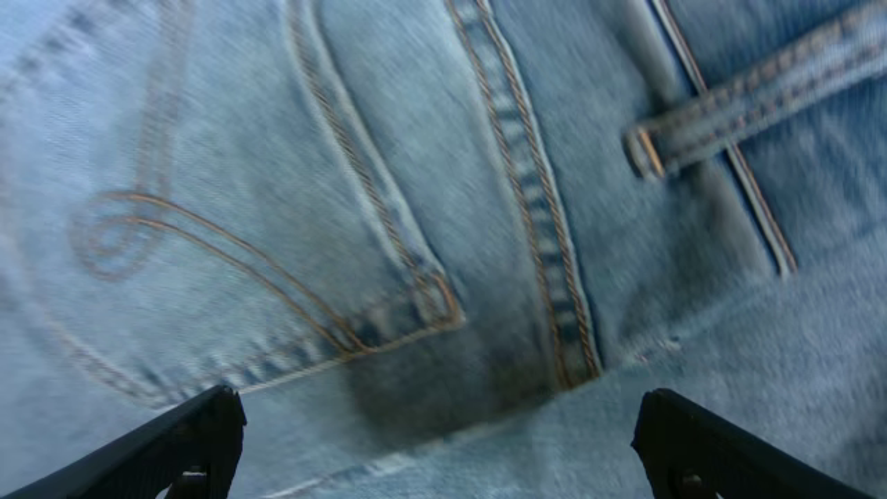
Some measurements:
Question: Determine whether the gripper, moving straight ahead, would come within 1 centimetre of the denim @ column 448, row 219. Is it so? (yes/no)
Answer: no

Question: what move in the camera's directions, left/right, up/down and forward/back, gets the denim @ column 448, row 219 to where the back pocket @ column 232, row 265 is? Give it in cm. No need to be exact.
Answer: left 7, then down 1, then forward 2

